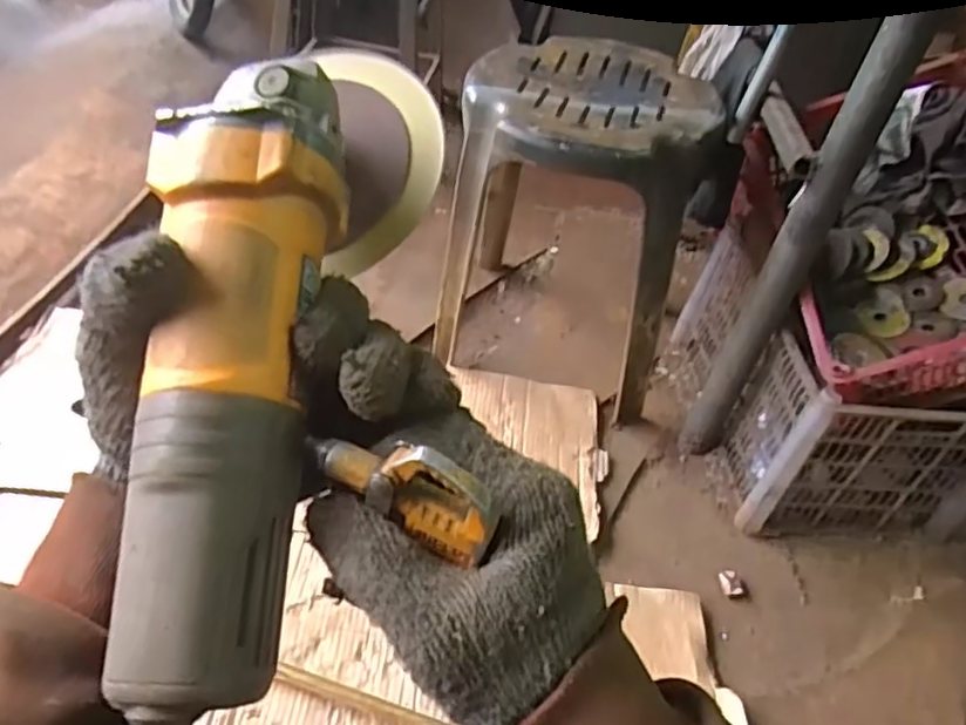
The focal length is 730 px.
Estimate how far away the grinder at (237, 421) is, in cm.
28.7
